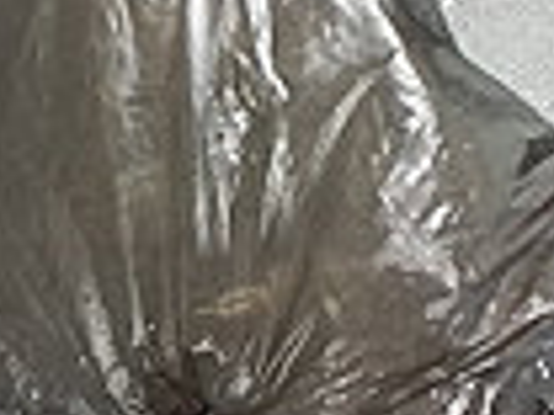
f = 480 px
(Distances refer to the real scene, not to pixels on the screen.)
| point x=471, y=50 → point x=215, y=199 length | 38 centimeters. |
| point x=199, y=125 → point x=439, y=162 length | 6 centimeters. |
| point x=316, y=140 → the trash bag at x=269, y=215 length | 2 centimeters. |
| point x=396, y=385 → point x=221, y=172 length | 7 centimeters. |
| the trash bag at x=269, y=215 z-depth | 12 centimeters. |
